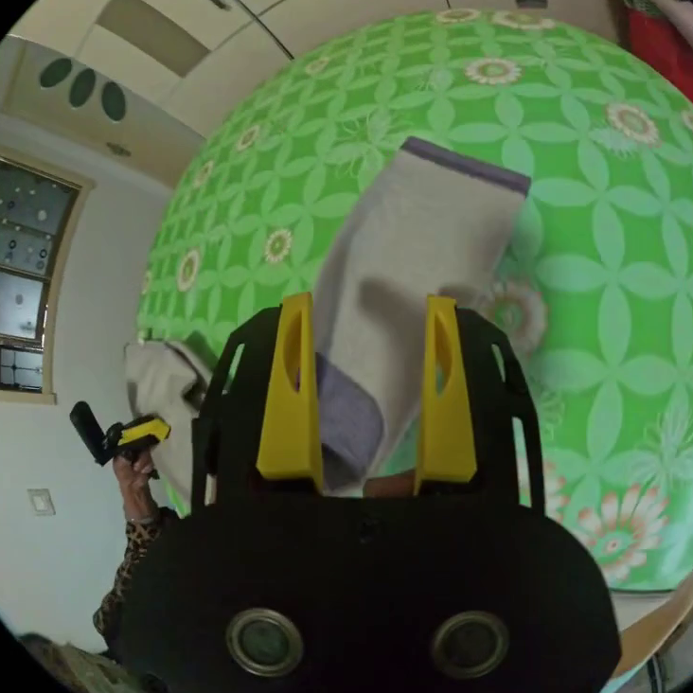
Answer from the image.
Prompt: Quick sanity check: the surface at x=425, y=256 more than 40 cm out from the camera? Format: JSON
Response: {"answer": false}

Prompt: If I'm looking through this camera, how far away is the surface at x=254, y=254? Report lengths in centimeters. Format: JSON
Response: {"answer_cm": 30.6}

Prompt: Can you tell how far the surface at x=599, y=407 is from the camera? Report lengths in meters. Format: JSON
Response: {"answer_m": 0.126}

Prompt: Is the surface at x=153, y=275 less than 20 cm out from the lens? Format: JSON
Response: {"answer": false}

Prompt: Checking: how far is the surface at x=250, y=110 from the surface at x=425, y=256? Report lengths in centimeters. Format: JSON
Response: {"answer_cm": 51.7}

